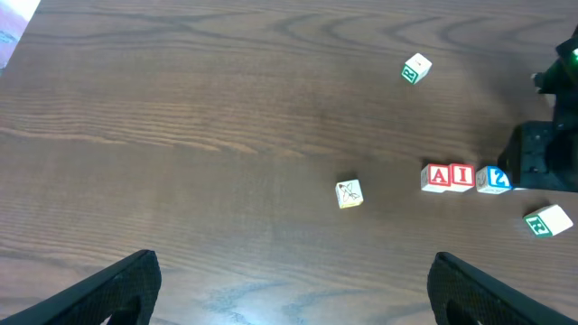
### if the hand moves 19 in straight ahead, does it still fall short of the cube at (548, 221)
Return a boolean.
false

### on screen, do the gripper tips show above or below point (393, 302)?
above

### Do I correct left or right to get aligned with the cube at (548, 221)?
right

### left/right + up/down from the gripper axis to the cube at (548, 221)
right 12.7 in, then down 6.1 in

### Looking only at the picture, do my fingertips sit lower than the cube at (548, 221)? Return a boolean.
true

